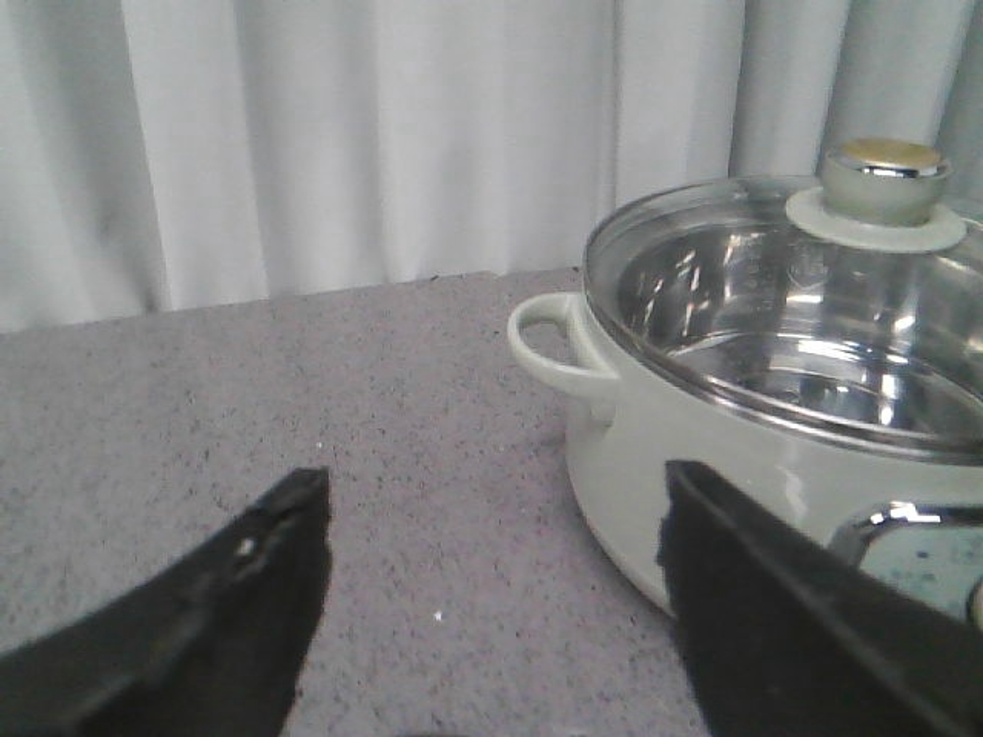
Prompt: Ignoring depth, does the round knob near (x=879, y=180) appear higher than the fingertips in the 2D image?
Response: Yes.

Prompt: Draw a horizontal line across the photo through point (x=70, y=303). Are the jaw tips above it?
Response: No.

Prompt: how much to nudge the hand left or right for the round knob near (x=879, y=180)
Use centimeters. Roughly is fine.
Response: 15 centimeters to the right.

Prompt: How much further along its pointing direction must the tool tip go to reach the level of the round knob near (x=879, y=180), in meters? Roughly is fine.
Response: About 0.20 meters.

